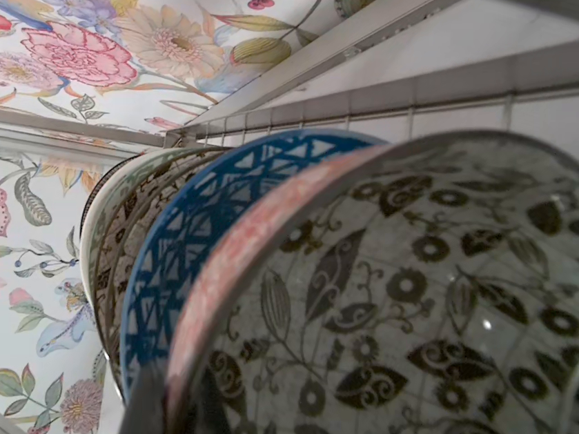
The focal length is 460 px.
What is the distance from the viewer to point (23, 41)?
1.370 feet

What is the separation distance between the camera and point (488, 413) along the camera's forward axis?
0.520ft

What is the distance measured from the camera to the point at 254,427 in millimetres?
137

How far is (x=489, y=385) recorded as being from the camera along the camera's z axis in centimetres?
15.9

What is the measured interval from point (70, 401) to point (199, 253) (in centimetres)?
90.0

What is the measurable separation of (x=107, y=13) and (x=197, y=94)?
17.8cm

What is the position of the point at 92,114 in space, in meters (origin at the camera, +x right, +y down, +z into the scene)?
(-0.303, -0.147, 0.659)

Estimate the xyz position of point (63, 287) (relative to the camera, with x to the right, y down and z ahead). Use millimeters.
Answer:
(-445, 133, 871)

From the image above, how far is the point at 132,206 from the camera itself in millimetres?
198

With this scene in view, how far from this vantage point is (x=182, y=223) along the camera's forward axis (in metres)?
0.139

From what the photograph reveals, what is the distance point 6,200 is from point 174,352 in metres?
0.893

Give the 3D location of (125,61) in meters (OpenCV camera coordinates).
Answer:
(-0.174, -0.155, 0.457)

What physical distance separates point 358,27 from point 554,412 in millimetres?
236

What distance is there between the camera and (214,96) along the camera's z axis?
20.82 inches

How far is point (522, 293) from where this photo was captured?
15.5 cm

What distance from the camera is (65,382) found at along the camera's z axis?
2.876ft
